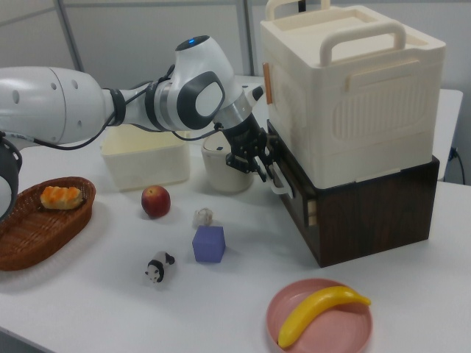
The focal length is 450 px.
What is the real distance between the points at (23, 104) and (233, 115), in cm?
40.9
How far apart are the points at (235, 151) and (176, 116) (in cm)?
21.6
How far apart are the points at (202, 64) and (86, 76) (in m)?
0.23
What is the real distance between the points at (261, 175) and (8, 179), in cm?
58.0
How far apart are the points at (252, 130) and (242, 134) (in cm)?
2.2
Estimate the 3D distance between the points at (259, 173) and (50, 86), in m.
0.52
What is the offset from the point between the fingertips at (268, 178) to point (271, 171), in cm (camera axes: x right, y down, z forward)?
0.5, -1.5, -1.9
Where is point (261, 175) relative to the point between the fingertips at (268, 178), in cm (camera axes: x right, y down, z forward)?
-1.8, -0.7, -2.0
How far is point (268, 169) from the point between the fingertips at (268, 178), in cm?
3.3
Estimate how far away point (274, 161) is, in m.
0.98
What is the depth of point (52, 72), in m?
0.60
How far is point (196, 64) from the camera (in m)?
0.79
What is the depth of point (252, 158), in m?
0.98
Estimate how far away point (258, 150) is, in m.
0.95
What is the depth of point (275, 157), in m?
0.97
